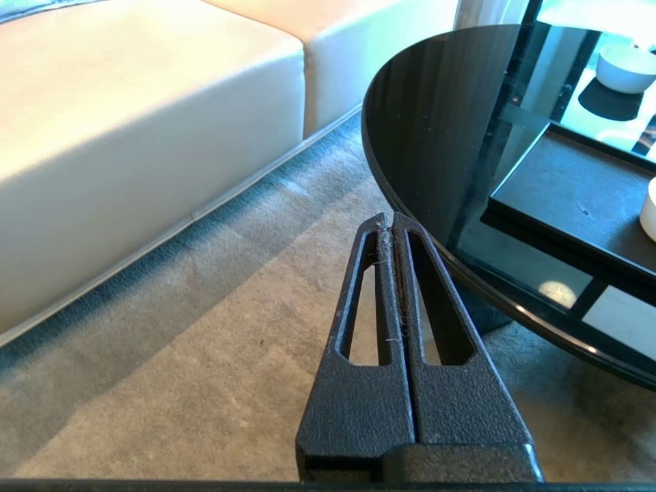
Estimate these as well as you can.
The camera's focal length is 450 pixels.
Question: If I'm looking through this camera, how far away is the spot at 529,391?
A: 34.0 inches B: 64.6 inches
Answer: A

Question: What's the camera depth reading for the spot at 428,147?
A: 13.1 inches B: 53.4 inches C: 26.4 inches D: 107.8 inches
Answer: C

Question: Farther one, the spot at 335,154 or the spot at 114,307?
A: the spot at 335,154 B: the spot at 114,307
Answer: A

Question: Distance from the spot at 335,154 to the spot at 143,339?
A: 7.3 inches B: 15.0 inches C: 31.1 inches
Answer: C

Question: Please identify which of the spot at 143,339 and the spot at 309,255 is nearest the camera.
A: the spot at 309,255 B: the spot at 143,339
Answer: B

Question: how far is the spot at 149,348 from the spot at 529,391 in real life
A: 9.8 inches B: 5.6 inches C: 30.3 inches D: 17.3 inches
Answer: C

